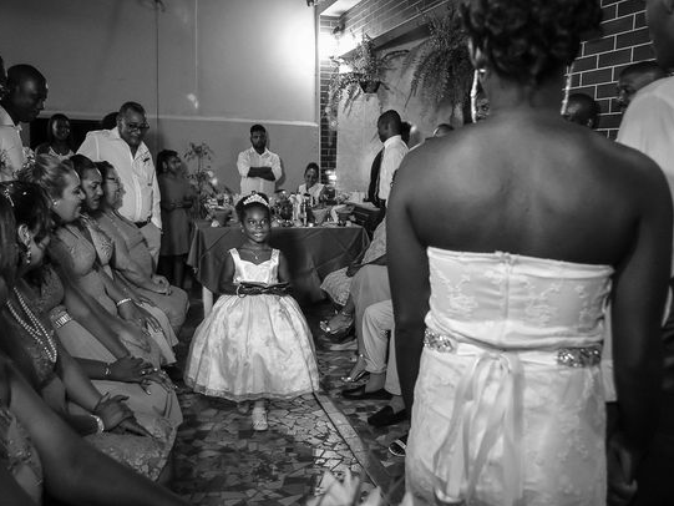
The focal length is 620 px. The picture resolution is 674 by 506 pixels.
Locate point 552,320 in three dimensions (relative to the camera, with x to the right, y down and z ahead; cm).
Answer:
(38, 12, 109)

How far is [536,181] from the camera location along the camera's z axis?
3.39ft

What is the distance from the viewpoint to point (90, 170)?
12.0 ft

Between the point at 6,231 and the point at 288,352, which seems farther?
the point at 288,352

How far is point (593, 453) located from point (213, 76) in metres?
9.51

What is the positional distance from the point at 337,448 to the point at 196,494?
2.56 feet

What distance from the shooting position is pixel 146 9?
9279 mm

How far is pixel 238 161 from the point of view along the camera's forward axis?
28.6ft

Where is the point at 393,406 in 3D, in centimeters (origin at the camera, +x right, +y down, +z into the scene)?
(33, 90, 363)

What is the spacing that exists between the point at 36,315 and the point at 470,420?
1.63m

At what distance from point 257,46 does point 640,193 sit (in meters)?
9.73

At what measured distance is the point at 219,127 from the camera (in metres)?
9.76

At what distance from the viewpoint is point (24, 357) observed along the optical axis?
1998 millimetres

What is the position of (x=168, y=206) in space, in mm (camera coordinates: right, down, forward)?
(-1932, -539, 7187)

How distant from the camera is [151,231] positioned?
603cm

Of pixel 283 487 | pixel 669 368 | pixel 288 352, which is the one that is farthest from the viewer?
pixel 288 352

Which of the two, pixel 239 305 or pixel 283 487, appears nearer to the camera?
pixel 283 487

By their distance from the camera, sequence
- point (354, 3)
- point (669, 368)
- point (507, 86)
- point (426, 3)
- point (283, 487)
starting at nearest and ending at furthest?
point (507, 86)
point (669, 368)
point (283, 487)
point (426, 3)
point (354, 3)

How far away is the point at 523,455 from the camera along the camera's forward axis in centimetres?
111

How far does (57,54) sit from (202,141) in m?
2.27

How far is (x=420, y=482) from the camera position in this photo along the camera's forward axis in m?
1.24

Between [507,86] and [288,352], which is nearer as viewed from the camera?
[507,86]

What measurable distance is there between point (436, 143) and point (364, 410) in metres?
2.90
